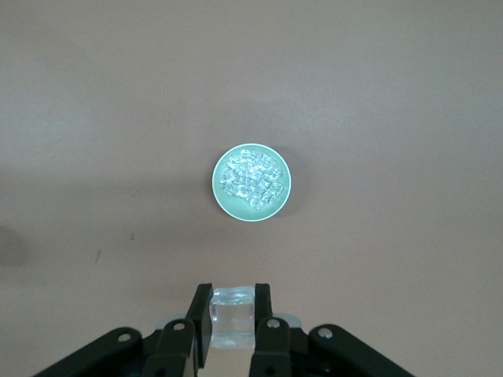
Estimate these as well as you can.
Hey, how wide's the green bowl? 136 millimetres.
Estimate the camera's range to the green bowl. 549 millimetres.
